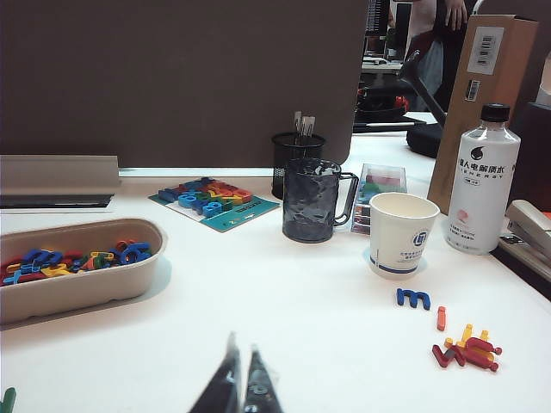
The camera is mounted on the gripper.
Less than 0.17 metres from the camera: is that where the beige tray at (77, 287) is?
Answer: no
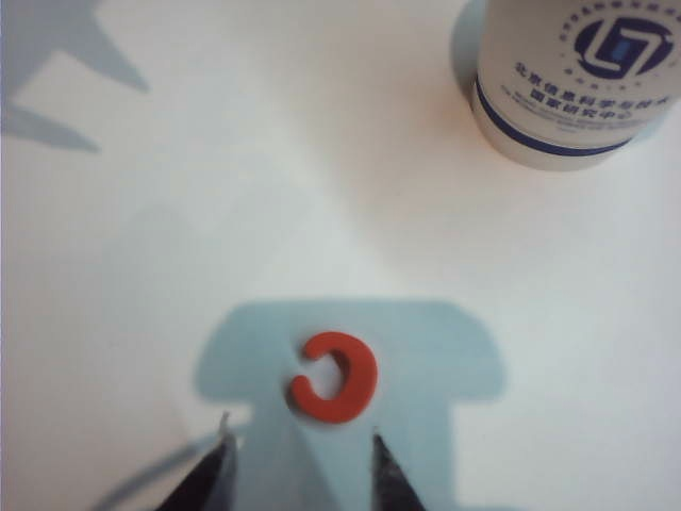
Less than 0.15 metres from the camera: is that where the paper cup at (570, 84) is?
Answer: yes
